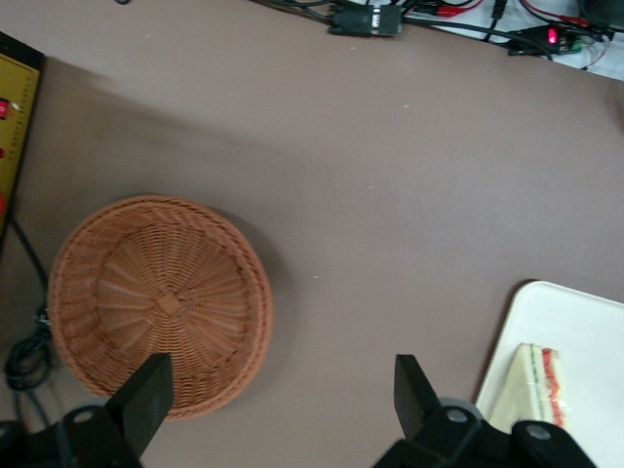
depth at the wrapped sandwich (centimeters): 47
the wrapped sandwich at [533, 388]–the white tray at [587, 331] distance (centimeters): 12
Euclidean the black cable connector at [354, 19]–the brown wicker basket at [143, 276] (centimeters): 43
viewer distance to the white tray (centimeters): 51
